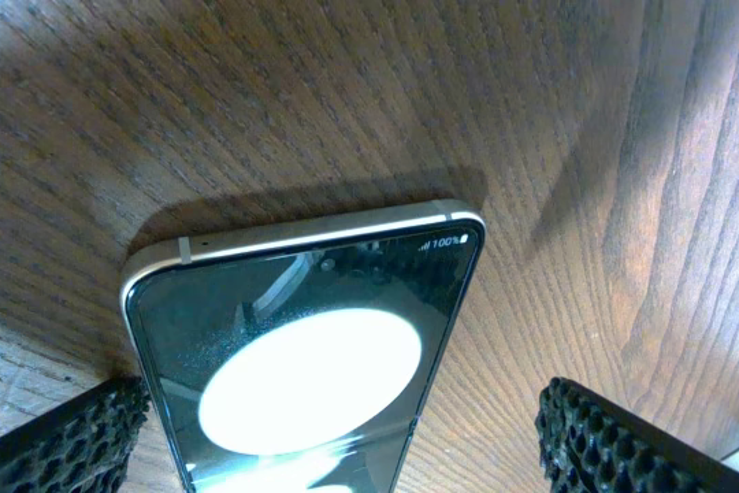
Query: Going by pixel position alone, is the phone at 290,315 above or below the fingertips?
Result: above
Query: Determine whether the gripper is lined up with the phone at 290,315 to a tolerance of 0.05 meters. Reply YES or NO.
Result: YES
